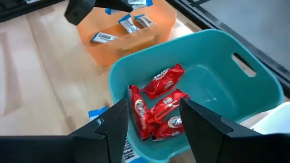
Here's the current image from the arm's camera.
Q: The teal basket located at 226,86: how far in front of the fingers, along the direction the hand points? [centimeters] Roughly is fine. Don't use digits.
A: fifteen centimetres
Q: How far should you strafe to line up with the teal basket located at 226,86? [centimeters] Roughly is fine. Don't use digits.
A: right: fourteen centimetres
